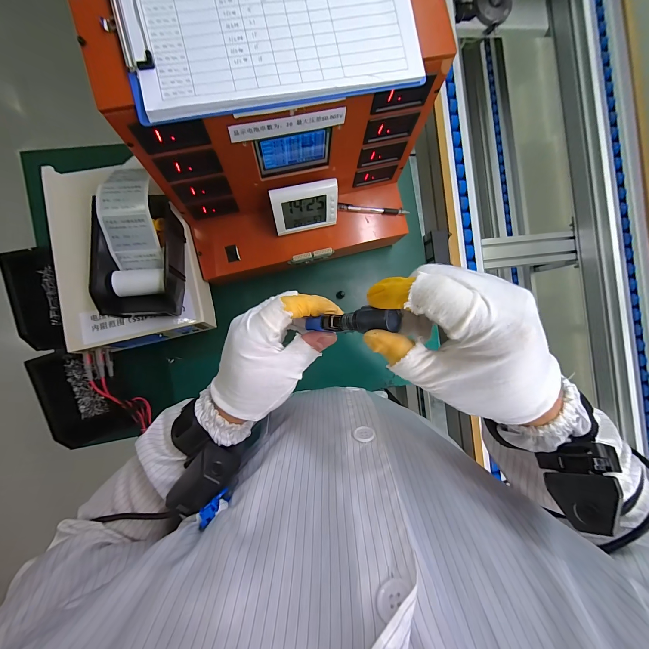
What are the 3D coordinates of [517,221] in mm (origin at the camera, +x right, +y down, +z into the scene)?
(725, -385, 1051)

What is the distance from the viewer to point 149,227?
419mm

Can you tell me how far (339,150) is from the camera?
43.3 cm

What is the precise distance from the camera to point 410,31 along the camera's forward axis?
311 mm

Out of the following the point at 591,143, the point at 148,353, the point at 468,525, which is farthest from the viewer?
the point at 591,143

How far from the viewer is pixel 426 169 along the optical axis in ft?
2.25

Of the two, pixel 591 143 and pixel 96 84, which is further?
pixel 591 143

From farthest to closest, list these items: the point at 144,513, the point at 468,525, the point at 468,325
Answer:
the point at 144,513 > the point at 468,525 > the point at 468,325

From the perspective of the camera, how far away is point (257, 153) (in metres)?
0.40

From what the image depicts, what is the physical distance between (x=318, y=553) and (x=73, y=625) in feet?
0.41

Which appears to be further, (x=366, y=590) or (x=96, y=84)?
(x=96, y=84)

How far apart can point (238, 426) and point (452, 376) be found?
18.9cm

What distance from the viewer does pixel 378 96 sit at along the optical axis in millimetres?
359

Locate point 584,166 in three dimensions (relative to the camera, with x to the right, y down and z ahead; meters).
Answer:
(0.688, -0.419, 0.743)

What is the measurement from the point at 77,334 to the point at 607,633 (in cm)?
63.4

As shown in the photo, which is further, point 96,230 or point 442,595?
point 96,230

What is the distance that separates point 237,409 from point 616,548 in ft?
1.02

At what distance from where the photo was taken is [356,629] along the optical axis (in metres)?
0.14

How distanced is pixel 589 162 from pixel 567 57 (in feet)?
1.00

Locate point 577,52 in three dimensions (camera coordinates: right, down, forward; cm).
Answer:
(66.3, -71.3, 73.5)

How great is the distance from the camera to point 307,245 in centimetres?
53.8

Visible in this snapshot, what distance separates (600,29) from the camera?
0.71 meters
